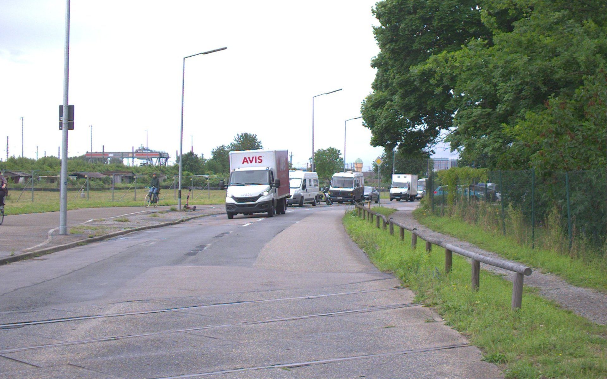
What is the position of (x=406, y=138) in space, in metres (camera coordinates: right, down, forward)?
(4.95, -2.21, 50.97)

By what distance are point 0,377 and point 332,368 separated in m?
2.64

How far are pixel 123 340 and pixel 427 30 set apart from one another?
125ft

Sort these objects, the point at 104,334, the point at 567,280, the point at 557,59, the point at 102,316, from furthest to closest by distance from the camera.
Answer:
the point at 557,59
the point at 567,280
the point at 102,316
the point at 104,334

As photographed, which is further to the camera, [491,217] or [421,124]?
[421,124]

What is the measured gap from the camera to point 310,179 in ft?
245

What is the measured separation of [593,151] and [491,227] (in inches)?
292

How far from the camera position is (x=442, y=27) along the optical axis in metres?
46.4

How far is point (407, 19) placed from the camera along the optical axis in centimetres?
4244

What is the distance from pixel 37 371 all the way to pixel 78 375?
42 centimetres

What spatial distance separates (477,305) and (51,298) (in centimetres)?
537

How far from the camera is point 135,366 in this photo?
9.03 meters

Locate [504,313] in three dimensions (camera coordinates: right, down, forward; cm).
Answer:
(216, 135, 1154)

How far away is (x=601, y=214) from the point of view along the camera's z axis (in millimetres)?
21654

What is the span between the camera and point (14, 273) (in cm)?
1748

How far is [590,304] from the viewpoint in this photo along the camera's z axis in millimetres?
13992

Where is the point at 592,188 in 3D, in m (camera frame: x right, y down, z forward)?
(5.57, 0.05, 20.74)

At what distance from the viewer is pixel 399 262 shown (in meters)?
18.9

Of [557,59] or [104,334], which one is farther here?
[557,59]

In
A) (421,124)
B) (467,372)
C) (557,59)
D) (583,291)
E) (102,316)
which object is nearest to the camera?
(467,372)

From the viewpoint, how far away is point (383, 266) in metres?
19.6

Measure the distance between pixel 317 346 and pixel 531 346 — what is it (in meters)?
2.01

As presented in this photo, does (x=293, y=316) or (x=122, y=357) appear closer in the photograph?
(x=122, y=357)
